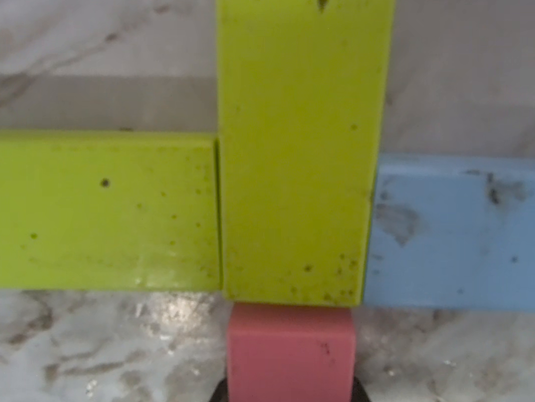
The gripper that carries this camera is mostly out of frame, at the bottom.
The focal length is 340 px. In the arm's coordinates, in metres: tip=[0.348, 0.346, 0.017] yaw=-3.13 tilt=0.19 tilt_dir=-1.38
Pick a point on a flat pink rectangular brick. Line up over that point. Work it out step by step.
Flat pink rectangular brick: at (290, 349)
Where the gripper would land: (292, 397)
Gap right in the picture ~ 0.000 m
Gap up in the picture ~ 0.028 m
Picture right, in the arm's axes = (cos(yaw), sin(yaw)) = (cos(-3.13), sin(-3.13)) = (-1.000, -0.012)
Picture up, in the arm's axes = (-sin(yaw), cos(yaw)) = (0.012, -1.000)
Move = gap right * picture right + gap up * picture up = 0.000 * (-1.000, -0.012) + 0.028 * (0.012, -1.000) = (0.000, -0.028) m
Target = tip + move = (0.348, 0.346) + (0.000, -0.028) = (0.348, 0.318) m
Length of the move = sqrt(0.000**2 + (-0.028)**2) = 0.028 m
Lined up already (within 0.02 m)? 0.028 >= 0.02, so no
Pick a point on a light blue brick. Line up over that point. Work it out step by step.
Light blue brick: at (521, 235)
Where the gripper would land: (292, 397)
Gap right in the picture ~ 0.046 m
Gap up in the picture ~ 0.052 m
Picture right, in the arm's axes = (cos(yaw), sin(yaw)) = (cos(-3.13), sin(-3.13)) = (-1.000, -0.012)
Picture up, in the arm's axes = (-sin(yaw), cos(yaw)) = (0.012, -1.000)
Move = gap right * picture right + gap up * picture up = 0.046 * (-1.000, -0.012) + 0.052 * (0.012, -1.000) = (-0.045, -0.053) m
Target = tip + move = (0.348, 0.346) + (-0.045, -0.053) = (0.303, 0.293) m
Length of the move = sqrt((-0.045)**2 + (-0.053)**2) = 0.070 m
Lined up already (within 0.02 m)? 0.070 >= 0.02, so no
